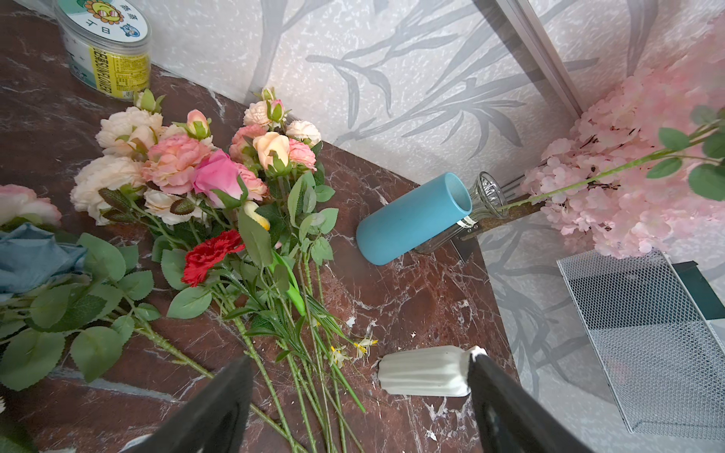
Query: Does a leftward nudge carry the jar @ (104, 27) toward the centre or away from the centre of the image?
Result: away from the centre
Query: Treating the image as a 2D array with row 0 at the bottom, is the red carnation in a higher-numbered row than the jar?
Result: no
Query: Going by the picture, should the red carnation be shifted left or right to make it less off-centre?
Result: right
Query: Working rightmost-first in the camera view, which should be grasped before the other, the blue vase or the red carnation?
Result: the blue vase
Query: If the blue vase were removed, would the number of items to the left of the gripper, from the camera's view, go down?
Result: no
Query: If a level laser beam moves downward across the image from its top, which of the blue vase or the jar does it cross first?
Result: the jar
